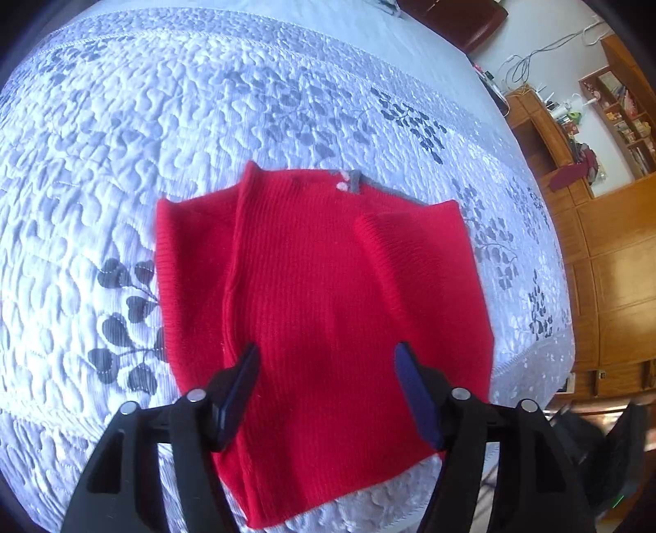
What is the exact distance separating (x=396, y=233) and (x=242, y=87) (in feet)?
0.822

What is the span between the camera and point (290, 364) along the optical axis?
0.530 ft

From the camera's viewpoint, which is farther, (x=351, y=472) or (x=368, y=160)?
(x=368, y=160)

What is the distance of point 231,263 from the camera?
164mm

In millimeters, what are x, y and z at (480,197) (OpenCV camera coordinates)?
(297, -158, 403)

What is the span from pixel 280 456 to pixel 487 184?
1.888 ft

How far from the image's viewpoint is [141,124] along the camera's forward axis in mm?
158

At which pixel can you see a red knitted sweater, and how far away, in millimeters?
(319, 278), 198 millimeters

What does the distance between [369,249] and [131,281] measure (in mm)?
191

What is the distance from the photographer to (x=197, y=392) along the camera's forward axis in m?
0.073

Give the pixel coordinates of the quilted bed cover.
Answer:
(163, 122)

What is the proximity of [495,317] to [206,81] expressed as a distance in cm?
51.0

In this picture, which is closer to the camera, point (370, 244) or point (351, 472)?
point (351, 472)

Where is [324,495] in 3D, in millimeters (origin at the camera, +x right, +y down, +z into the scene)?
(-2, 159, 135)

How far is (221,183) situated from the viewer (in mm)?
189

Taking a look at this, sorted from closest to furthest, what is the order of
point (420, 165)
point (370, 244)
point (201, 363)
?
point (201, 363)
point (370, 244)
point (420, 165)

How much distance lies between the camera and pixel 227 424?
0.068 metres

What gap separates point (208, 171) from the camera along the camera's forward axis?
0.186 metres

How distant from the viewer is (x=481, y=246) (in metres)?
0.356
